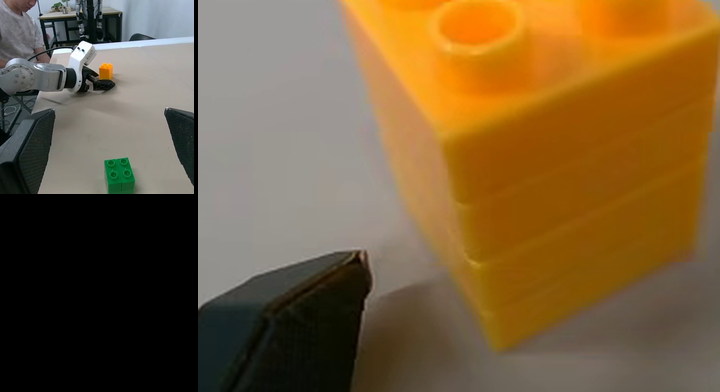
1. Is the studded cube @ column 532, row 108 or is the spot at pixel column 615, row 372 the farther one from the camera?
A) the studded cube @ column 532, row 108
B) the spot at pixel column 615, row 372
B
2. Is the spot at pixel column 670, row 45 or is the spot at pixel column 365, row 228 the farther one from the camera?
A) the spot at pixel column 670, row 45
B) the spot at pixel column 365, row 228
B
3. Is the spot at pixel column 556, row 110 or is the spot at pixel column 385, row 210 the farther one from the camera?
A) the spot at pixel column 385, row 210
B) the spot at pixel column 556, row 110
A
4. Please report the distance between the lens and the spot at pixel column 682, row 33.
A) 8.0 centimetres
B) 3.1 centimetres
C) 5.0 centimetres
A
